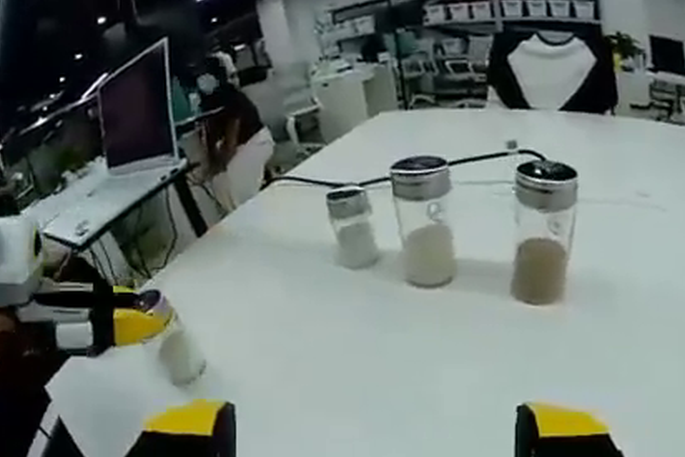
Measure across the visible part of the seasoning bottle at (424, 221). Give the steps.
Real size ≈ 4.4 cm
Endpoints: (399, 223), (445, 220)
Size in the image = √((445 − 399)² + (223 − 220)²) = 46 px
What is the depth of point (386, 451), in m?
0.215
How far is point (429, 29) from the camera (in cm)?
422.0
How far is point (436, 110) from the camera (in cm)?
106.1
